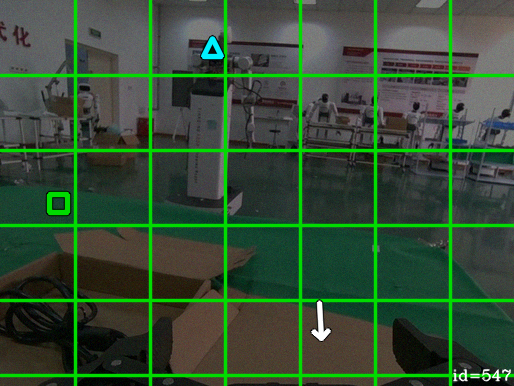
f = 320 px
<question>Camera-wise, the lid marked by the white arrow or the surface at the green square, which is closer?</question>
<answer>The lid marked by the white arrow sits closer.</answer>
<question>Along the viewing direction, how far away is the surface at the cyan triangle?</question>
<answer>Looks like 2.5 metres.</answer>
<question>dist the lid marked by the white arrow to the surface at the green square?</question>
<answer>Approximately 0.8 metres.</answer>
